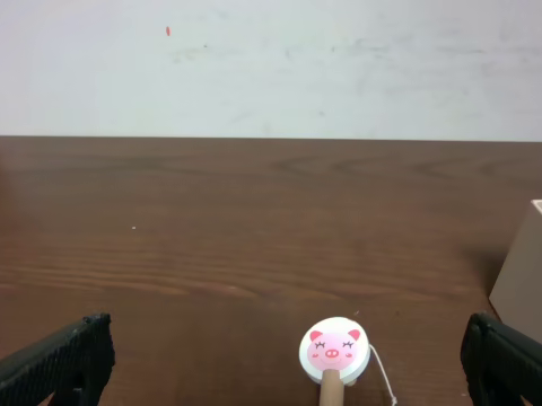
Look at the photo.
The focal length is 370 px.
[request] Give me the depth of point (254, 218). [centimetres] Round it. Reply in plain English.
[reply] Seen from the camera, point (254, 218) lies at a depth of 42 cm.
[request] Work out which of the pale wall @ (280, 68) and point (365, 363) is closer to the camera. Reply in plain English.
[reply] Checking the pale wall @ (280, 68) against point (365, 363), the one with less depth is point (365, 363).
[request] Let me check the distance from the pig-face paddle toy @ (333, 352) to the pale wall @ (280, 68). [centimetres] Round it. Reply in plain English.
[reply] The direct distance between the pig-face paddle toy @ (333, 352) and the pale wall @ (280, 68) works out to 42 cm.
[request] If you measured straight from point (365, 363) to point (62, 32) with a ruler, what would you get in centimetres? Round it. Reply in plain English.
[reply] The segment joining point (365, 363) and point (62, 32) has a length of 60 cm.
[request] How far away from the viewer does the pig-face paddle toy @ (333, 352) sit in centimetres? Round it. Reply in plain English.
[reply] From the lens, the pig-face paddle toy @ (333, 352) is about 25 cm away.
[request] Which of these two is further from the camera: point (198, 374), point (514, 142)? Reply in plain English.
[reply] In this photo, of point (198, 374) and point (514, 142), the more distant one is point (514, 142).
